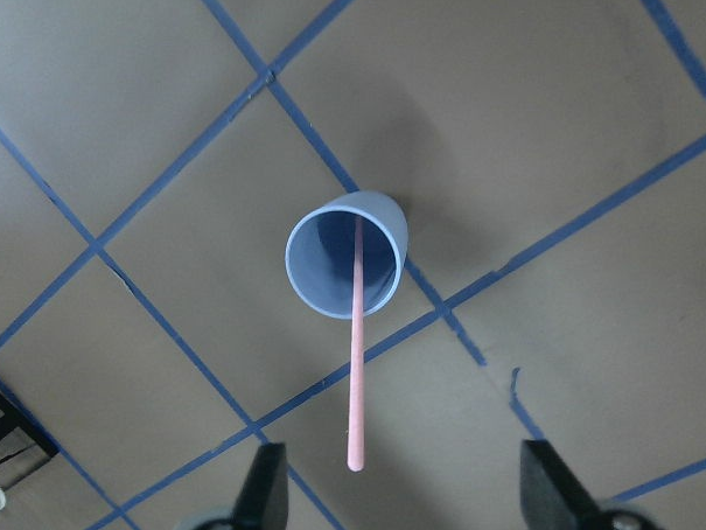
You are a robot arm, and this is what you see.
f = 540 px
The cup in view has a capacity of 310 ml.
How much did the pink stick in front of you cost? I can't tell what the pink stick cost from the photo.
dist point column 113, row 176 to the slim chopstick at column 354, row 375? roughly 0.310 m
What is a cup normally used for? A cup is normally used for holding drinks.
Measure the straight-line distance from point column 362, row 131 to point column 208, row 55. roughly 0.138 m
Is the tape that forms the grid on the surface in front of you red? No, the tape forming the grid is blue.
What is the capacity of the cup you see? The cup has a capacity of 310 ml.
